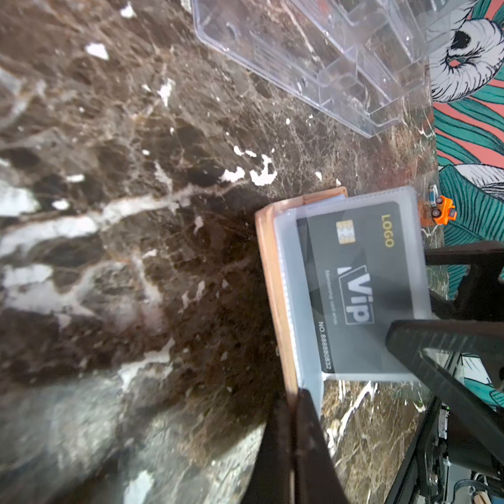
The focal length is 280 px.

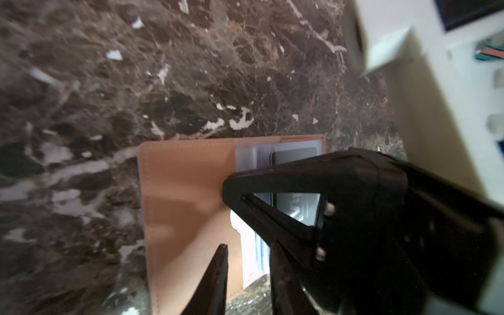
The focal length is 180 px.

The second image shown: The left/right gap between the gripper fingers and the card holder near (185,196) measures 39 mm to the left.
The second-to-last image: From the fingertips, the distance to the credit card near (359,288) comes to 62 mm.
